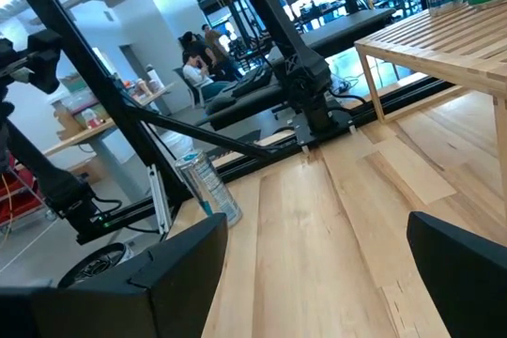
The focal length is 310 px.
gripper has to go left to reach the silver can located at (195, 169)?
Answer: yes
Advance the TCP 15 cm along its approach direction: would it remain short of the silver can located at (195, 169)?
Answer: yes
